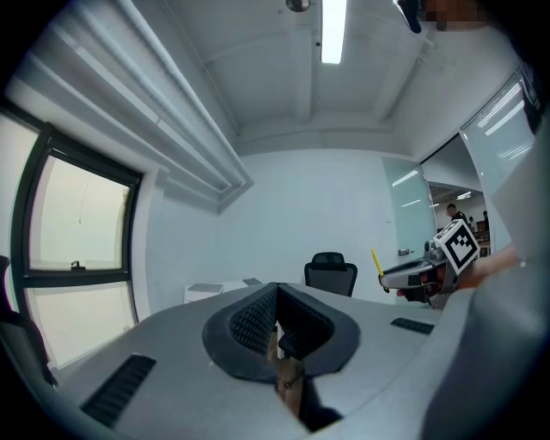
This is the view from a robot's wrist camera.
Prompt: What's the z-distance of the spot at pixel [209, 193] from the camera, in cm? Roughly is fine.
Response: Approximately 158 centimeters

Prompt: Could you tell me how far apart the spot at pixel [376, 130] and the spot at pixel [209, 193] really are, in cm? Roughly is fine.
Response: Approximately 299 centimeters

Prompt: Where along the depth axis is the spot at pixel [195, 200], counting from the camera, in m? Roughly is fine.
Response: Approximately 1.33 meters

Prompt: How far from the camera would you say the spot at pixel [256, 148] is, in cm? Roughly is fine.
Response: Approximately 201 centimeters

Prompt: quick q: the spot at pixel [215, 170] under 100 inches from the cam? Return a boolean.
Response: True

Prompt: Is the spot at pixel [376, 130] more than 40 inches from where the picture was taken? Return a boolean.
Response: True

